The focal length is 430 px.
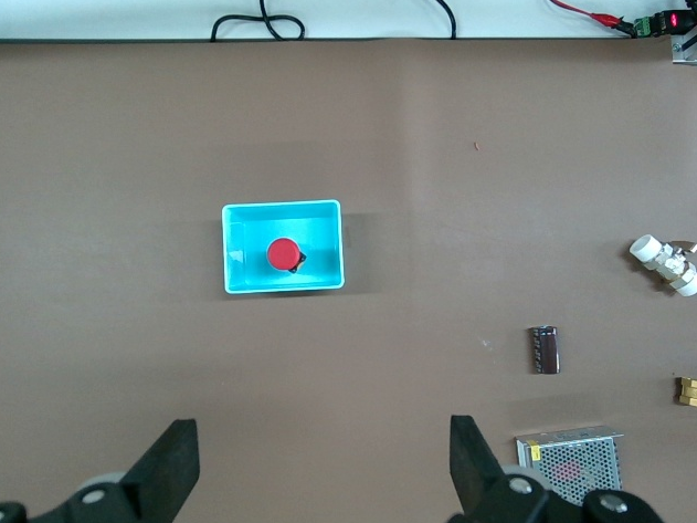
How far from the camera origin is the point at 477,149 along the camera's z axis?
1.969 ft

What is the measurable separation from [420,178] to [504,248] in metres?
0.15

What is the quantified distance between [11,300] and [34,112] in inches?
10.30

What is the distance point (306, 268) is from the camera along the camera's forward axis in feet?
1.93

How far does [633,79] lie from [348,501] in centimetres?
71.4

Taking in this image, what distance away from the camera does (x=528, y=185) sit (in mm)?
597

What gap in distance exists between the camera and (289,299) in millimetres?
584

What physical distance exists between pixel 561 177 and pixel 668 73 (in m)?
0.22

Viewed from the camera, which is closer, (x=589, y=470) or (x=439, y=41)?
(x=589, y=470)

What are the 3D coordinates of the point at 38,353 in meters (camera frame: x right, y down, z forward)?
(-0.419, 0.124, 0.576)

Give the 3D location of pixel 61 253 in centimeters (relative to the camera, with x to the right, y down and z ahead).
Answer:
(-39.3, -1.1, 58.5)

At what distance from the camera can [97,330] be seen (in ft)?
1.90

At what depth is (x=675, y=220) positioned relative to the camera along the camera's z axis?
59.5cm

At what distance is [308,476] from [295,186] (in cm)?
39.2

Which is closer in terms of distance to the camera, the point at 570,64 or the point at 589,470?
the point at 589,470

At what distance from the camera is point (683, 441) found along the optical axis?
575 mm

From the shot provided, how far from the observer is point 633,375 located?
1.905 ft

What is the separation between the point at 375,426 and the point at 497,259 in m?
0.28

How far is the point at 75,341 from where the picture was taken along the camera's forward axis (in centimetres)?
57.8

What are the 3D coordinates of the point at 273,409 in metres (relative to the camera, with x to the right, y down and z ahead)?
(-0.101, 0.199, 0.574)
